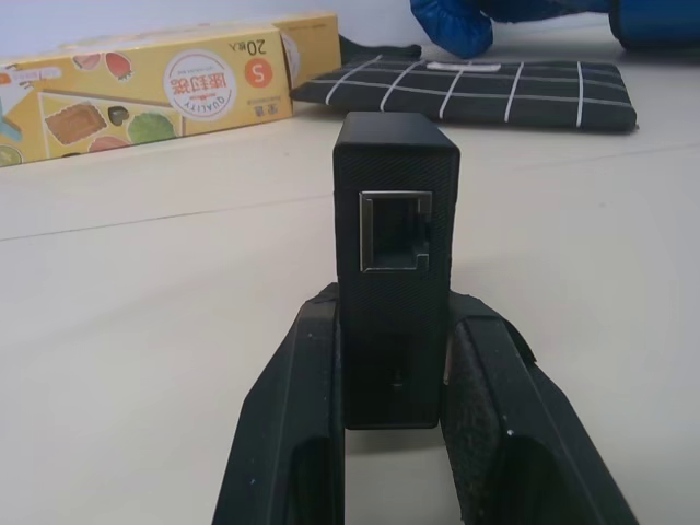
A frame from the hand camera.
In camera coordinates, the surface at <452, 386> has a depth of 3.1 inches.
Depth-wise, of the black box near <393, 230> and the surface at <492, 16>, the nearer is the black box near <393, 230>.
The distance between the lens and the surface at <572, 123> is 9.6 inches.
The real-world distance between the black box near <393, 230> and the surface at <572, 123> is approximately 8.6 inches.
